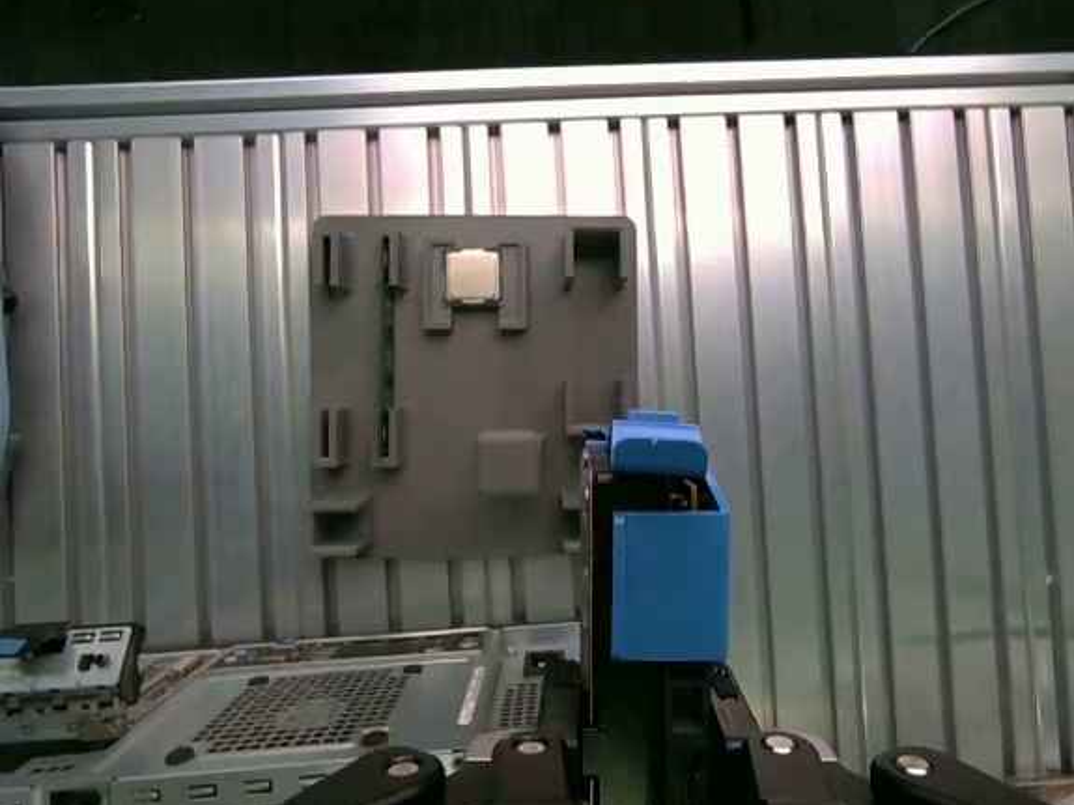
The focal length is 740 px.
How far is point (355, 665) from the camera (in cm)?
40.3
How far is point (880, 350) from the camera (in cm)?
48.9
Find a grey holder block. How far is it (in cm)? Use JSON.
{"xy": [342, 523], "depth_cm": 43.8}
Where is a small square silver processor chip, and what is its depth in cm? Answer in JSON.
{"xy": [475, 268], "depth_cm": 45.5}
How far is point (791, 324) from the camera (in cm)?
48.6
